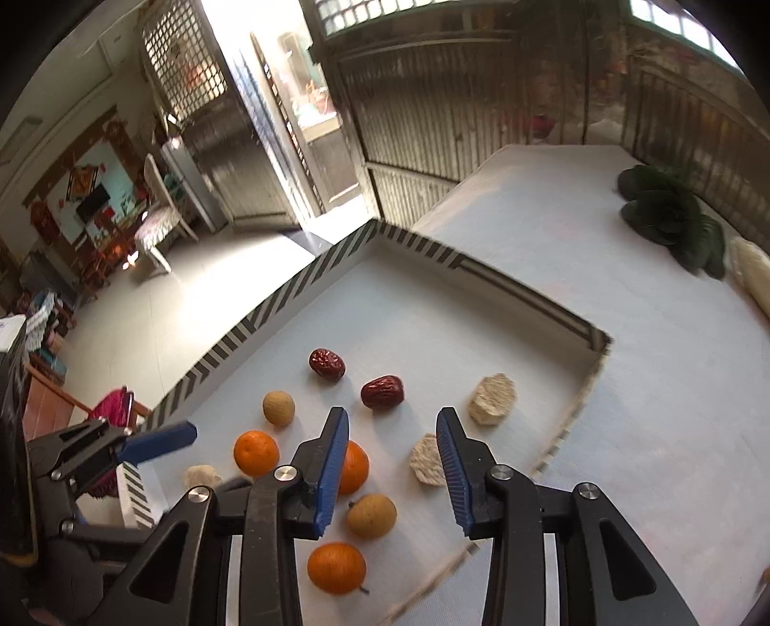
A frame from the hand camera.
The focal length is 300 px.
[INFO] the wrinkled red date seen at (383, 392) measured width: 28 mm
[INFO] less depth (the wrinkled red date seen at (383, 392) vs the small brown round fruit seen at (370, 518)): the small brown round fruit
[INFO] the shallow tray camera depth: 238 mm
